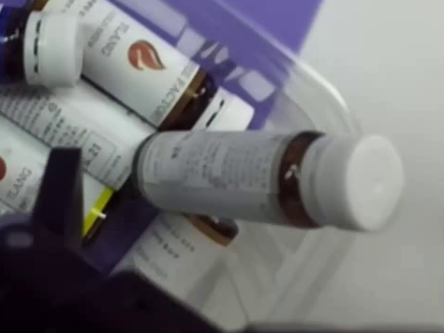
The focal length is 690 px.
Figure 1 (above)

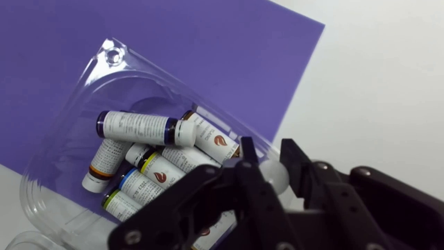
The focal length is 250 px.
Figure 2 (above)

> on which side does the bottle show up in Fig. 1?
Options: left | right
right
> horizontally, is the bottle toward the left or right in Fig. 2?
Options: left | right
left
